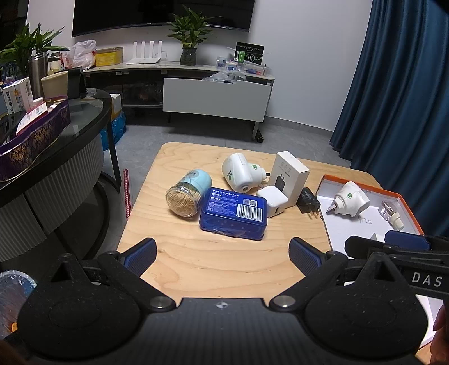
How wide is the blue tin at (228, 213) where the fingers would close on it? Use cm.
8.3 cm.
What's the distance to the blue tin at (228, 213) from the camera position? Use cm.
25.9 cm.
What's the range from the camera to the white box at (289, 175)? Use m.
0.302 m.
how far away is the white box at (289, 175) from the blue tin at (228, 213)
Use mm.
113 mm.
